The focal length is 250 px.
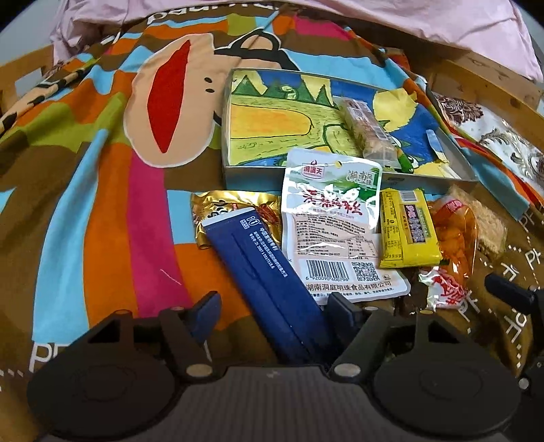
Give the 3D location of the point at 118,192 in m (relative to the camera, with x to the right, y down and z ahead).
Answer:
(-0.134, -0.037, 0.187)

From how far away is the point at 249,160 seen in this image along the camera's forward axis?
0.914ft

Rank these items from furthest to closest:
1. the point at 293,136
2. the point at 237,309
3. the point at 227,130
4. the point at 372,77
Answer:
the point at 372,77
the point at 293,136
the point at 227,130
the point at 237,309

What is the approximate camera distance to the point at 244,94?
35.8 cm

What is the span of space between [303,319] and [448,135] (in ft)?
1.41

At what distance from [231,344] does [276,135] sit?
263 millimetres

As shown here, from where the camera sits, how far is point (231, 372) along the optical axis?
5.8 cm

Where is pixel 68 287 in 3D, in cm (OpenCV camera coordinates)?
(-14.2, 3.6, 13.0)

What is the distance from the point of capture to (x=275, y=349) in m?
0.14

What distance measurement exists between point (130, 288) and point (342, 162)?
21.3 centimetres

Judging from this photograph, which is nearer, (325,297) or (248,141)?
(325,297)

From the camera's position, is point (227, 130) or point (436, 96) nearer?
point (227, 130)

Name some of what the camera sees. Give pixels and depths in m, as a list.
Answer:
- shallow tray [439, 179]: 0.261 m
- patterned cloth [102, 211]: 0.170 m
- long blue packet [269, 275]: 0.165 m

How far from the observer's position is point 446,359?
5.3 cm

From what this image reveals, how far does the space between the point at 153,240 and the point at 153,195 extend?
0.06 metres

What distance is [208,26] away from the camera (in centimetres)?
37.2

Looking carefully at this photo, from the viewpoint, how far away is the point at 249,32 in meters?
0.38

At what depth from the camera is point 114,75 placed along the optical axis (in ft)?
0.85
